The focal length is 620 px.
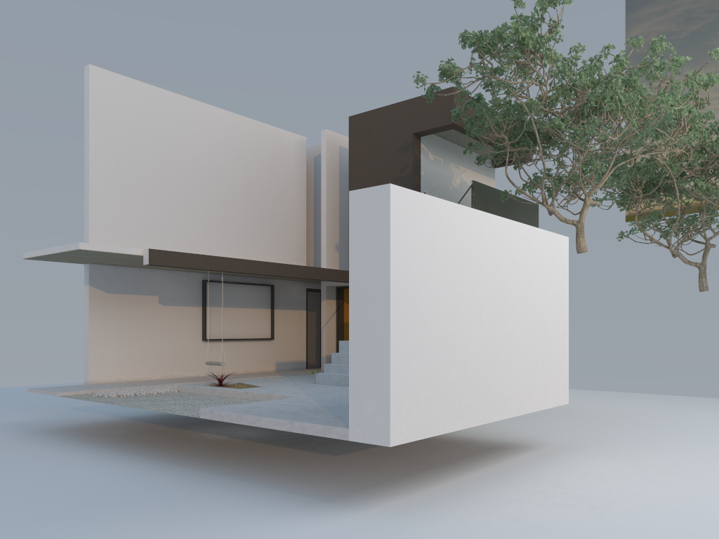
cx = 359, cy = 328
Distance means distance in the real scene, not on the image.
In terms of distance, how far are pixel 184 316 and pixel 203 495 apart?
705 centimetres

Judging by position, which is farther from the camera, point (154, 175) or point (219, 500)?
point (154, 175)

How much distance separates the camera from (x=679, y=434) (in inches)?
392

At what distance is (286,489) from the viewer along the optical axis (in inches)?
258

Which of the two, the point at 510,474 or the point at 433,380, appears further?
the point at 510,474

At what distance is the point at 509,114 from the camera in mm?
9945

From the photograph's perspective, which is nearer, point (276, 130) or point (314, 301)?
point (276, 130)

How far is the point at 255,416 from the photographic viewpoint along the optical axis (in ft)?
22.0

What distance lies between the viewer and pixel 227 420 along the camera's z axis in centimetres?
702

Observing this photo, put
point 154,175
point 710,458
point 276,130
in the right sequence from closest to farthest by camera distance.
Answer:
point 710,458
point 154,175
point 276,130

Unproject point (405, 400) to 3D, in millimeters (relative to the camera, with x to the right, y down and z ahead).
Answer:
(425, 668, 5723)

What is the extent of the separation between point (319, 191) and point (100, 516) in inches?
466

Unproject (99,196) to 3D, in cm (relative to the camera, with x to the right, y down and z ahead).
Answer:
(-477, -242, 1137)

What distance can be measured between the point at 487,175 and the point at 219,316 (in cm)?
741

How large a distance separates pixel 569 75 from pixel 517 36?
4.23ft

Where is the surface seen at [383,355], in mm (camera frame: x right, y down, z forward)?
(212, 247, 5596)

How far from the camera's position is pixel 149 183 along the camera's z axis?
479 inches

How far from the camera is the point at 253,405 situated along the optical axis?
7.65m

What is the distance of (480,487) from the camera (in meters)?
6.64

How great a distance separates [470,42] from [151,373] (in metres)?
8.25

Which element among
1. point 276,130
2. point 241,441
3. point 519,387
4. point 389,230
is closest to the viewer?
point 389,230

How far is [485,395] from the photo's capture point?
690cm

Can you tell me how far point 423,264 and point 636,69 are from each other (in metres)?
20.1
